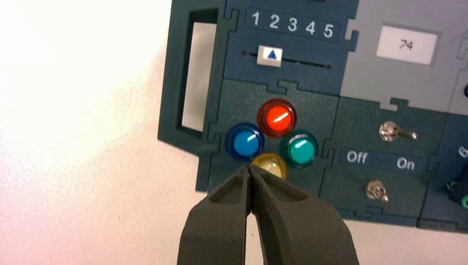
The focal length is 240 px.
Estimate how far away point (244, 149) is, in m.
0.20
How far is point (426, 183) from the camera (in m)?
0.22
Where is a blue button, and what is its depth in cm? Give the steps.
Position in the image: (244, 142)
Opposite edges: (228, 152), (260, 130)
Size in the image = √((260 - 228)² + (152 - 130)²) = 39 px
Real size ≈ 3.2 cm
Depth = focal length · real size / size in the image = 240 · 3.2 / 39 = 19.7 cm
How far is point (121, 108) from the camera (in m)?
0.28
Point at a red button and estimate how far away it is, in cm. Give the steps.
Position in the image: (276, 117)
Opposite edges: (262, 129), (292, 105)
Size in the image = √((292 - 262)² + (129 - 105)²) = 38 px
Real size ≈ 3.1 cm
Depth = focal length · real size / size in the image = 240 · 3.1 / 38 = 19.6 cm
